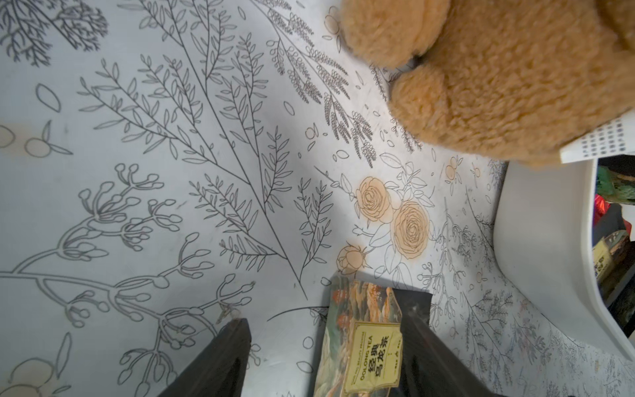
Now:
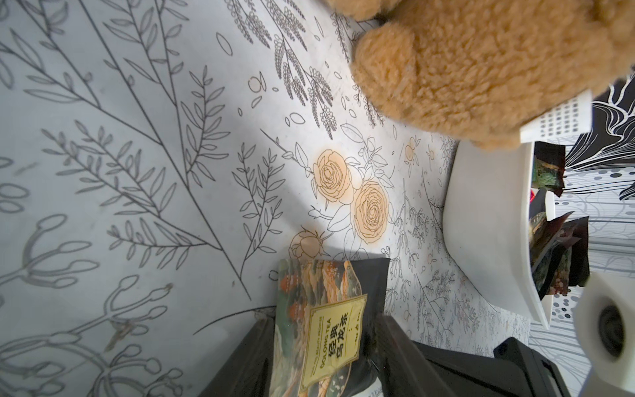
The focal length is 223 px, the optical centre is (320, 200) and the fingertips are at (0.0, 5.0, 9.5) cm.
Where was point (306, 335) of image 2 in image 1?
[350, 345]
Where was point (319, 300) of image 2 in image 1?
[362, 317]
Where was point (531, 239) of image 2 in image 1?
[608, 261]
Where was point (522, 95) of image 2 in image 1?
[555, 121]
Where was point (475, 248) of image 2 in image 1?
[530, 268]
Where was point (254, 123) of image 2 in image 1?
[309, 162]
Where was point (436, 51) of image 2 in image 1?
[464, 88]
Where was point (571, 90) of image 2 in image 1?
[611, 112]
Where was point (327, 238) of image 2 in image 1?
[369, 252]
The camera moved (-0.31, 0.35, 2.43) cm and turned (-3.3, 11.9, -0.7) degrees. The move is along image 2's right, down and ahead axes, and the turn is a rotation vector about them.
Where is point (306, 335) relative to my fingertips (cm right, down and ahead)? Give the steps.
Same point in image 1: (350, 345)
Lens distortion: small
With the camera's turn undone = (350, 345) rotated by (3.3, -11.9, 0.7) degrees = (302, 327)
Parallax in y = 327 - 335 = -8 px, too small to triangulate
Estimated depth ≈ 10.2 cm
Right of the camera ≈ -0.7 cm
Down from the camera ≈ 5.8 cm
From the fingertips = (right, down, depth) - fingertips = (-0.7, 5.8, 10.2) - (0.0, 5.0, 9.5) = (-0.7, 0.8, 0.7) cm
Between the fingers? yes
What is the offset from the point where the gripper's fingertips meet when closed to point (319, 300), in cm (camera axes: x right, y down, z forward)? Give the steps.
Same point in image 1: (362, 317)
Lens distortion: small, but non-square pixels can throw off triangulation
Estimated depth ≈ 10.8 cm
Right of the camera ≈ 0.0 cm
Down from the camera ≈ 4.6 cm
From the fingertips = (right, down, depth) - fingertips = (0.0, 4.6, 10.8) - (0.0, 5.0, 9.5) = (0.0, -0.4, 1.3) cm
Between the fingers? maybe
